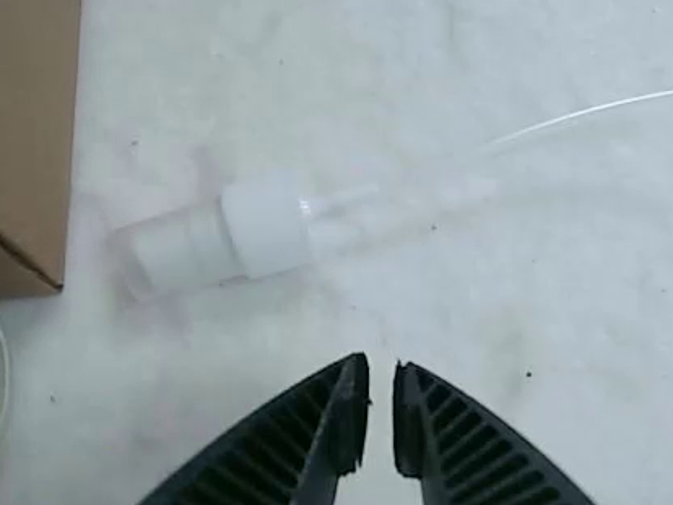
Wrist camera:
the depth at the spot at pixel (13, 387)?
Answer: About 7.2 in.
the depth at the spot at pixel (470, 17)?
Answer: About 8.7 in.
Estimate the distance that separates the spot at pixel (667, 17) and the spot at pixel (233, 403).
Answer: About 6.8 in.
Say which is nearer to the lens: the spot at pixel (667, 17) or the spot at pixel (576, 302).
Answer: The spot at pixel (576, 302).
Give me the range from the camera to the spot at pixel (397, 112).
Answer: About 8.3 in.
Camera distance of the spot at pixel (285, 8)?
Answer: About 9.0 in.
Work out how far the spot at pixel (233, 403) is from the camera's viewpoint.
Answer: About 7.1 in.
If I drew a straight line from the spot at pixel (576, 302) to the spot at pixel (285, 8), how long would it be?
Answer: About 4.8 in.
